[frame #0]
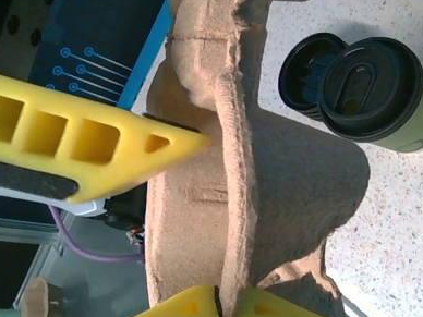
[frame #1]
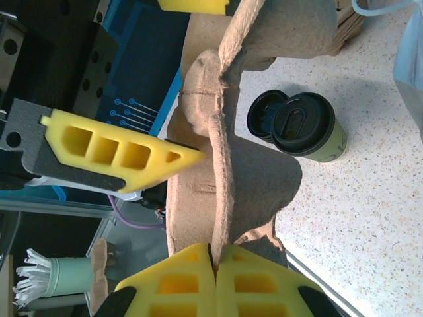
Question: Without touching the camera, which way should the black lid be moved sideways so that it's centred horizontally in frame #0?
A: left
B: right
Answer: A

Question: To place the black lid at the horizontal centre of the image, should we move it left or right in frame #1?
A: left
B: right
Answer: A

